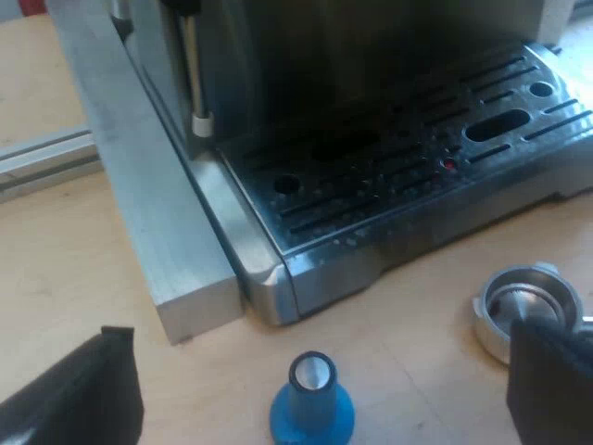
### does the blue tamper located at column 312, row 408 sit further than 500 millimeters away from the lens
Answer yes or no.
no

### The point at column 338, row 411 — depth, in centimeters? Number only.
32.3

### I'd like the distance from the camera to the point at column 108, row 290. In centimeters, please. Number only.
39.6

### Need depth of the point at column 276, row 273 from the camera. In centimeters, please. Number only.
34.0

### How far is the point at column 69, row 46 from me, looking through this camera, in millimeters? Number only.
499

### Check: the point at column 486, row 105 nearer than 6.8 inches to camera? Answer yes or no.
no

